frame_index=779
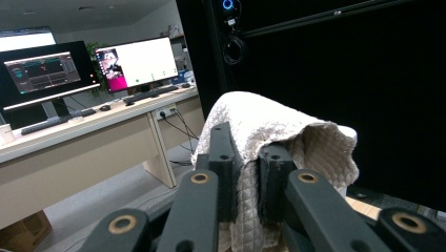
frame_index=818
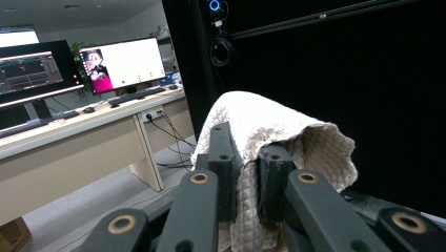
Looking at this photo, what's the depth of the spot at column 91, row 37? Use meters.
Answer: 5.81
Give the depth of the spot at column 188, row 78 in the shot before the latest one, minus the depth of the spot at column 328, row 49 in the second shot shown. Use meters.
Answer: 1.09
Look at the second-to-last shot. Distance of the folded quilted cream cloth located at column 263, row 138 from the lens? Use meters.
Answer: 0.09
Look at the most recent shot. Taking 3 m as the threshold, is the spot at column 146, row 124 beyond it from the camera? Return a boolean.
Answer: False
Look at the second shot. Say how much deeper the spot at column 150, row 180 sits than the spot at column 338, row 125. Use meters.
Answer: 0.76
